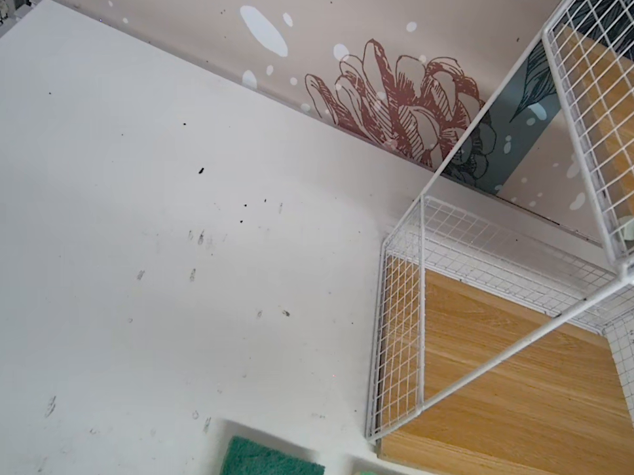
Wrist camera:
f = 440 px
The 3D distance between point (181, 372) and point (186, 254) comes to 100 mm.
In camera coordinates, point (186, 254) has a depth of 387 mm.
Along the camera's viewing axis, point (163, 180) is 423 mm out.
The photo places point (480, 347) at a depth of 424 mm.
The actual distance between point (163, 180) and point (146, 319) is close to 135 mm.
The camera's distance to point (146, 319) comes out to 342 mm.
